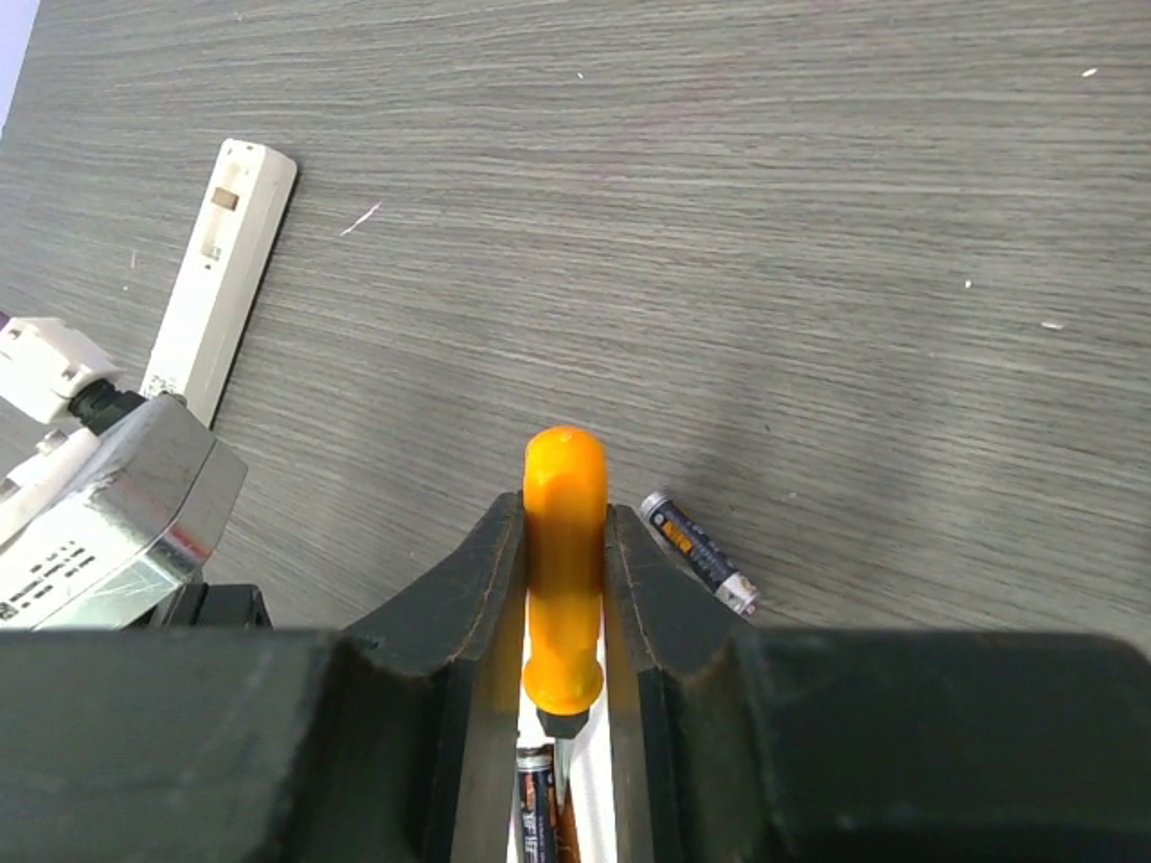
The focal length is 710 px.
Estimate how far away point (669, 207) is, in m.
0.228
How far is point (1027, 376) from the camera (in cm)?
17.1
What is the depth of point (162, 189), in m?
0.392
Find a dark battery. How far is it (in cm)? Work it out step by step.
Location: (713, 567)
Opposite edges: (649, 496), (753, 610)
Size in pixels = √((753 - 649)² + (610 - 496)²) = 154 px
Actual size ≈ 4.3 cm
Depth = focal length × actual size / size in pixels = 710 × 4.3 / 154 = 19.8 cm
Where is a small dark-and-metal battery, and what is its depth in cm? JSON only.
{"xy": [533, 763], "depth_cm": 20.4}
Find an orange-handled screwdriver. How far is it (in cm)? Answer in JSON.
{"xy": [565, 462], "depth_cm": 12.6}
